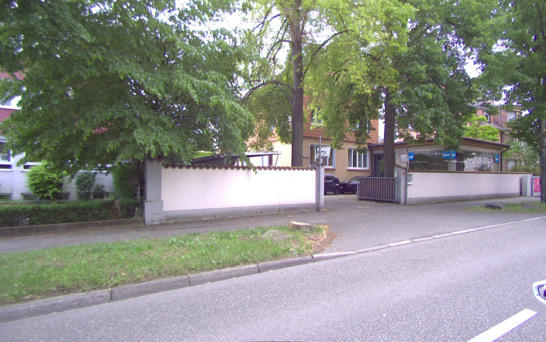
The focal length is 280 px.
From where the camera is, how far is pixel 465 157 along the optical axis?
27.7m

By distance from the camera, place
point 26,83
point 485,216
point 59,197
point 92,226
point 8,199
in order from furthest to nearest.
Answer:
point 59,197 > point 8,199 > point 485,216 > point 26,83 > point 92,226

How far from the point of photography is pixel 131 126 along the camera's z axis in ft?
26.7

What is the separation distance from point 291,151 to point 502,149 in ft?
86.6

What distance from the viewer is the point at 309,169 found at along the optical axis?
458 inches

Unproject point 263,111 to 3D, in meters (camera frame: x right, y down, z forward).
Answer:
(-0.60, -2.97, 14.12)

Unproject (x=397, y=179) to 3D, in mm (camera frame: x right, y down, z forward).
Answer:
(6440, 326, 14725)

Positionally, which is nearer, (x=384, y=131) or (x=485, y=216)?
(x=485, y=216)

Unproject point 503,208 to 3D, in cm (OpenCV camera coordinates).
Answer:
(1057, 159, 1294)

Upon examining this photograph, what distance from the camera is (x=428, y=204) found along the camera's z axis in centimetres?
1438

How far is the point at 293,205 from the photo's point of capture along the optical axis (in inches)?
441

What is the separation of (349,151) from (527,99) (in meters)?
13.3

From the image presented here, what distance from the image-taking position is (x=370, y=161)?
88.6ft

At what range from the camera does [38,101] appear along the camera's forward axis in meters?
7.03

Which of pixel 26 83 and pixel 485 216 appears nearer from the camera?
pixel 26 83

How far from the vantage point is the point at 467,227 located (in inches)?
340

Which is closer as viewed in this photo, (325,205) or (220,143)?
(220,143)

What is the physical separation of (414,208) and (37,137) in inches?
550

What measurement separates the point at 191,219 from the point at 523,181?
84.1 feet

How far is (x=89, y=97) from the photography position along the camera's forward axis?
769 centimetres

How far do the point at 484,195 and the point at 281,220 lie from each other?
17777 millimetres

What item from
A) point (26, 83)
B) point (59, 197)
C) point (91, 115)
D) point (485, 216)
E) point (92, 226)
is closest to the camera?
point (91, 115)

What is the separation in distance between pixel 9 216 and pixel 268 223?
22.2ft
